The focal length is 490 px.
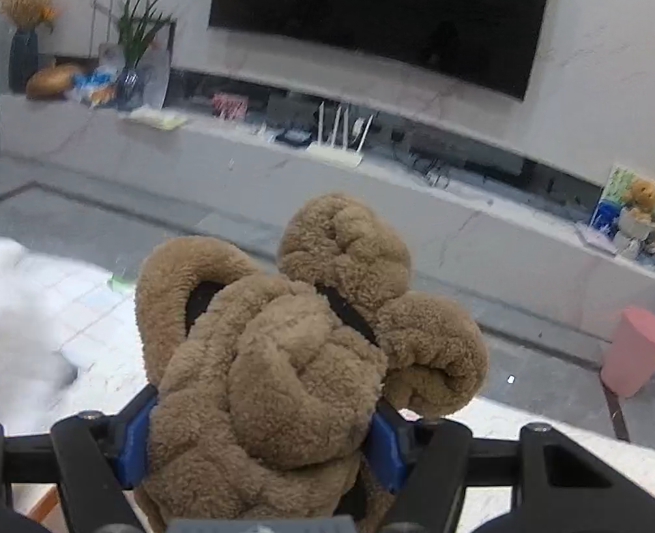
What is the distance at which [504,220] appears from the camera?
1.537 meters

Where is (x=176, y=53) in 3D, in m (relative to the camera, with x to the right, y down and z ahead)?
(-0.600, -0.890, 1.807)

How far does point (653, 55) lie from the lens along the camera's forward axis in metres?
1.362

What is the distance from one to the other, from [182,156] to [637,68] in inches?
68.53

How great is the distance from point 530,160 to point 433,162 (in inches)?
14.77

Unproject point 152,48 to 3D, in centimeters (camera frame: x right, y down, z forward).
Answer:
(-70.3, -91.4, 178.1)

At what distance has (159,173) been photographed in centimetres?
177.3

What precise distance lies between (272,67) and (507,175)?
38.59 inches

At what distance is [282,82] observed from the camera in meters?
1.774

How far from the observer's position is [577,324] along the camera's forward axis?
63.27 inches

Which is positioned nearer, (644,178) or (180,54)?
(644,178)

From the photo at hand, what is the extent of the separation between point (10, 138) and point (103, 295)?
1896 mm

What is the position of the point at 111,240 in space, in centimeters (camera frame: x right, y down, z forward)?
(-69.1, -8.7, 145.7)

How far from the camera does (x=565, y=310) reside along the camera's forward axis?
1601 millimetres

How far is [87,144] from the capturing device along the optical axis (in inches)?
70.86

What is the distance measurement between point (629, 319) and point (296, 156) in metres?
1.210

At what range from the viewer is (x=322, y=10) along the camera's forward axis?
152.9 centimetres

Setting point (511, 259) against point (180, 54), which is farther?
point (180, 54)

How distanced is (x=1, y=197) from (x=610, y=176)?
232.4 cm

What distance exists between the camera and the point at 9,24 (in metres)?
1.787

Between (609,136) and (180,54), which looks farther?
(180,54)
